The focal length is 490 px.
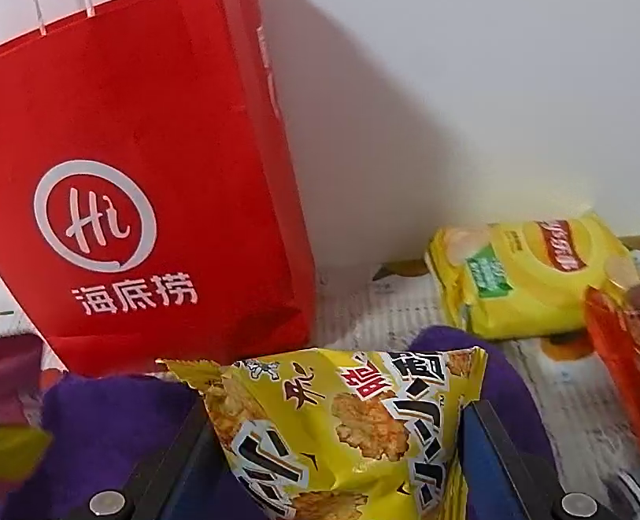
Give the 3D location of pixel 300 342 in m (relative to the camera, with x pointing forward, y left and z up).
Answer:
(0.358, 0.015, -0.061)

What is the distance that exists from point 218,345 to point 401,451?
273 millimetres

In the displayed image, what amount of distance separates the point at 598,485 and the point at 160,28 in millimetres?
350

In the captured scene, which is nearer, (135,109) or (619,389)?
(135,109)

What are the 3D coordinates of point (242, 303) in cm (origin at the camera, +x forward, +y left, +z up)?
(32.3, 5.2, -2.9)

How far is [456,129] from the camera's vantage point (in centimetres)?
37.0

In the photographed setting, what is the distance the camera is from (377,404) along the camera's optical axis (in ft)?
0.321

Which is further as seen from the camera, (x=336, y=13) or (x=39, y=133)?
(x=336, y=13)

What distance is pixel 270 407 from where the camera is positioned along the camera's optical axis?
0.095m

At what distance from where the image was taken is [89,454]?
0.302 m

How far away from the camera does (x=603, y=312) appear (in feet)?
0.936

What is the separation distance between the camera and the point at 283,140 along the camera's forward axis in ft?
1.122

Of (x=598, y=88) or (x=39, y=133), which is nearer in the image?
(x=39, y=133)

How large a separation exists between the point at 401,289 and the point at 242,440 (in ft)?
1.088

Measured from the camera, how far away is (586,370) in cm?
30.7

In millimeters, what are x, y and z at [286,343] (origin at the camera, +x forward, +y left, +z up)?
(354, 25, -61)

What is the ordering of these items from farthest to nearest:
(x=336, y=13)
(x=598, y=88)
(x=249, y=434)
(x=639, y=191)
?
(x=639, y=191) → (x=598, y=88) → (x=336, y=13) → (x=249, y=434)

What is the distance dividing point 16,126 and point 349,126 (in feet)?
0.794

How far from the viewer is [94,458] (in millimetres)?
301

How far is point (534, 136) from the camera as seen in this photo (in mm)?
371

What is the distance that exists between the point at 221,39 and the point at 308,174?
187 millimetres

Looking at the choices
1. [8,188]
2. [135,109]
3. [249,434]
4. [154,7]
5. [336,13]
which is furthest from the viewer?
[336,13]

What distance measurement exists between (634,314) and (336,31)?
28.3 centimetres
